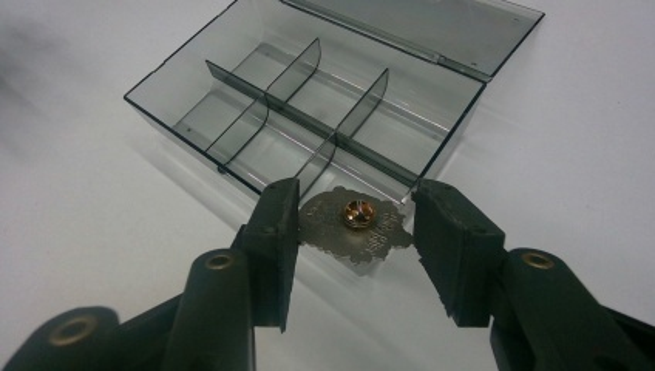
The scene depth at the white table @ (93,255) is 21.3 cm.
The distance from the camera to the small metal pin badge @ (356,224) is 10.2 cm.
From where the picture was taken, the spot at pixel (453,243) is about 7.7 cm away.
Along the depth axis, the spot at pixel (37,101) lies beyond the spot at pixel (133,257) by 7.5 cm.
The estimated depth of the spot at pixel (445,241) from the camera is 8.1 cm.
From the lens, the spot at pixel (127,231) is about 21.8 cm away.
From where the picture was taken, the spot at pixel (522,124) is about 21.9 cm away.
